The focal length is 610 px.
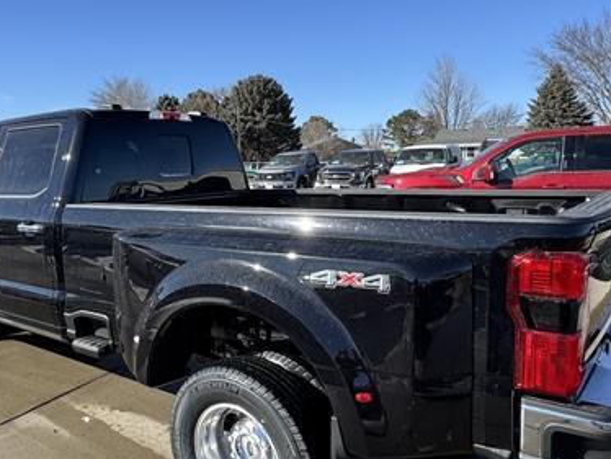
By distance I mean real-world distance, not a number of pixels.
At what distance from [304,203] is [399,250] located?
2565 millimetres

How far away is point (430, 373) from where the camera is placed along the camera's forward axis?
84.9 inches

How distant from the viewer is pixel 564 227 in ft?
6.60

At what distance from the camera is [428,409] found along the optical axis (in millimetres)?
2191

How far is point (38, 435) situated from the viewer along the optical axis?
358cm

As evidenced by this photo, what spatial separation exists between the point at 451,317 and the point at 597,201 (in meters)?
1.11

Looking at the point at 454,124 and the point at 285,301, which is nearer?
the point at 285,301

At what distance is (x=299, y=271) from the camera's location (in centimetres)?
237

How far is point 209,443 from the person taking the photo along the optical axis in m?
2.80

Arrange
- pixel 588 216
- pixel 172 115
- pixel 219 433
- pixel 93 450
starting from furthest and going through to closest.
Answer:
pixel 172 115
pixel 93 450
pixel 219 433
pixel 588 216

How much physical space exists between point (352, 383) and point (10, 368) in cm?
357

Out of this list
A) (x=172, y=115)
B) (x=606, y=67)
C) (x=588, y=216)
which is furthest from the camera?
(x=606, y=67)

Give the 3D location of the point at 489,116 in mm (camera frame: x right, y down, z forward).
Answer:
(22173, -13853, 78130)

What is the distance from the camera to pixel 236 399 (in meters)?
2.58

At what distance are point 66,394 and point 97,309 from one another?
1239mm

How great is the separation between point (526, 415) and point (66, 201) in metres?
2.73

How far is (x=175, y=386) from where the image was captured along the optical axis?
13.6 feet

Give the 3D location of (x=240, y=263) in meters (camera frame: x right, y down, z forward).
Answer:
(-0.27, 0.14, 2.53)

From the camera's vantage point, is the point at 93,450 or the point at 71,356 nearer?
the point at 93,450

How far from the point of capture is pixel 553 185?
8557 mm

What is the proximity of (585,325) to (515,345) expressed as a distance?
0.28 metres

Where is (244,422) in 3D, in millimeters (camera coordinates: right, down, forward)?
(-282, 872, 2731)

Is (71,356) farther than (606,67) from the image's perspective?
No
